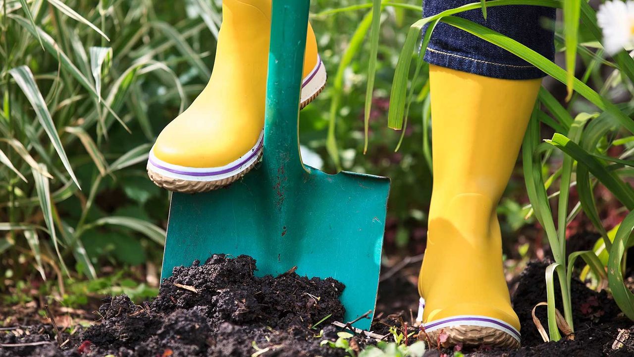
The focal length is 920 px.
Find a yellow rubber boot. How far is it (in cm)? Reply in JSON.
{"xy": [471, 206], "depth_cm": 98.1}
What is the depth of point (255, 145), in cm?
100.2
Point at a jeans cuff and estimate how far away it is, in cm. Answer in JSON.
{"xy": [481, 65], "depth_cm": 95.3}
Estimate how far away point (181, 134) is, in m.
0.967
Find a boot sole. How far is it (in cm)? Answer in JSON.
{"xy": [233, 168], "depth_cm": 97.6}
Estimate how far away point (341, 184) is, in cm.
101.9
